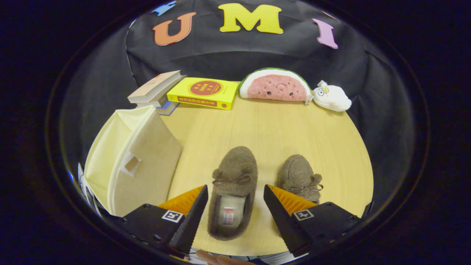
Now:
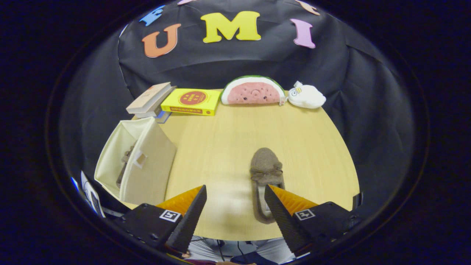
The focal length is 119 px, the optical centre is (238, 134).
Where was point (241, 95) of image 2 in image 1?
[265, 88]
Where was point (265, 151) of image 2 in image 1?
[299, 160]
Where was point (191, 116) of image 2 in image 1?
[202, 109]
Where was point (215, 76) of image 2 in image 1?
[231, 68]
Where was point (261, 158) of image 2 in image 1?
[295, 169]
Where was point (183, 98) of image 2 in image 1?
[193, 87]
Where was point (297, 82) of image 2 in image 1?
[322, 81]
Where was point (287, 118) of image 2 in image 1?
[313, 119]
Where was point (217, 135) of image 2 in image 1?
[235, 134]
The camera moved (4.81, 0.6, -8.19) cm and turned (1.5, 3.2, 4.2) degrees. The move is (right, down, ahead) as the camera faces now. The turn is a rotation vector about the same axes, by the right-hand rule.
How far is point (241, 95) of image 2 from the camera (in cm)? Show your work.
Same point in image 1: (265, 88)
Lens distortion: too large to triangulate
Depth ≈ 50.7 cm
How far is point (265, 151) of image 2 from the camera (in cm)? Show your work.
Same point in image 1: (299, 160)
Lens distortion: too large to triangulate
Depth ≈ 31.0 cm
